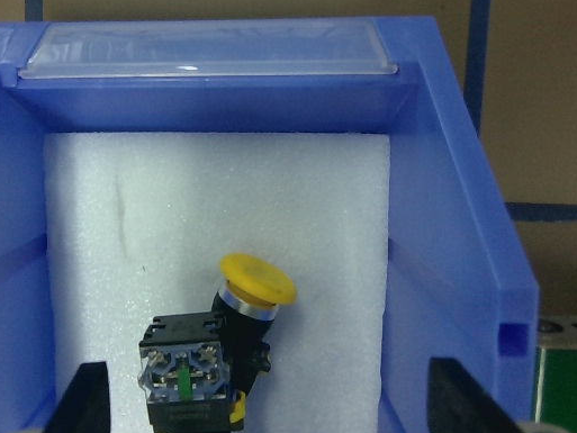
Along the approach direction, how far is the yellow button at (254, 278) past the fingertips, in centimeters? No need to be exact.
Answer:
7
